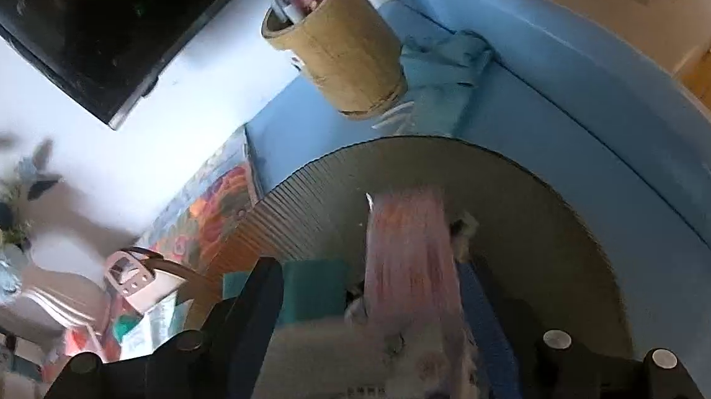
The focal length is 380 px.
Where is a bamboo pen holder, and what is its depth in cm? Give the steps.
Pixel: (345, 48)
Edge pixels: (306, 76), (381, 17)
Apparent size = sqrt((381 - 306)^2 + (76 - 17)^2) = 95 px
Physical size ≈ 8.4 cm
Distance from the camera = focal length * physical size / apparent size = 380 * 8.4 / 95 = 33.6 cm
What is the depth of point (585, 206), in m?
0.207
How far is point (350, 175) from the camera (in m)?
0.242
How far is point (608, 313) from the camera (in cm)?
11.7
